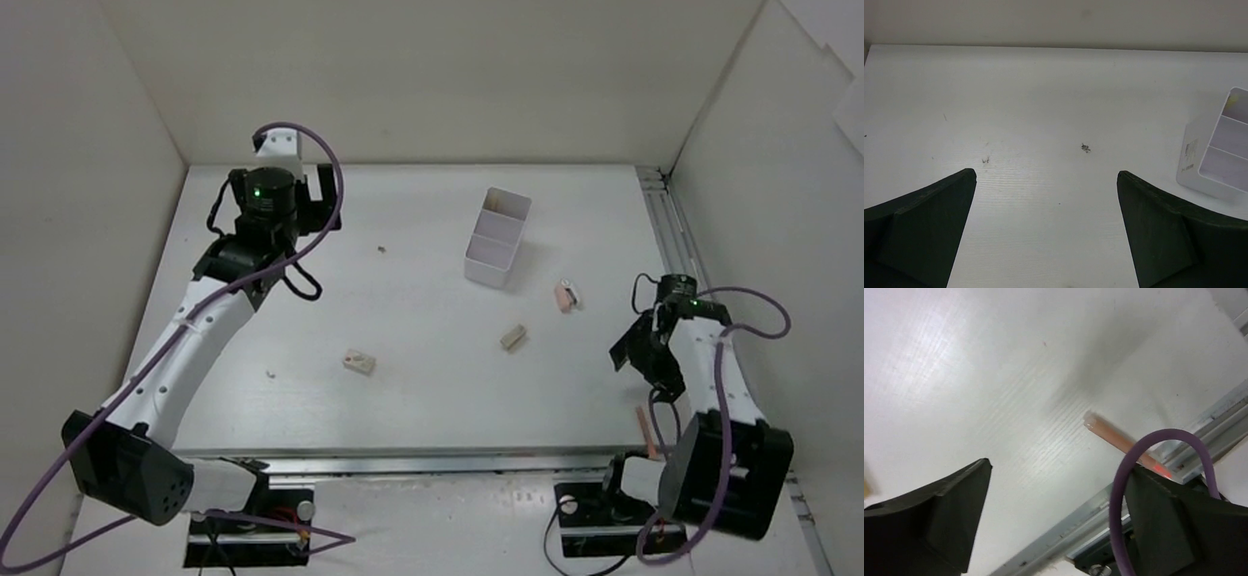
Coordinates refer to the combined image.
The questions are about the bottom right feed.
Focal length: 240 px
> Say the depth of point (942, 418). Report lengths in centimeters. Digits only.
21.5
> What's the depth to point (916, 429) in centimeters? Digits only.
22.1
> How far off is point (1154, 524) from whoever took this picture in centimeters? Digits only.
9.7
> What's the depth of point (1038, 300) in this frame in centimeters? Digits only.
16.6
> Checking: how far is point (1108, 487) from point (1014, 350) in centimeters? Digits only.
16.8
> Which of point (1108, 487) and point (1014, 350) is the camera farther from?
point (1108, 487)
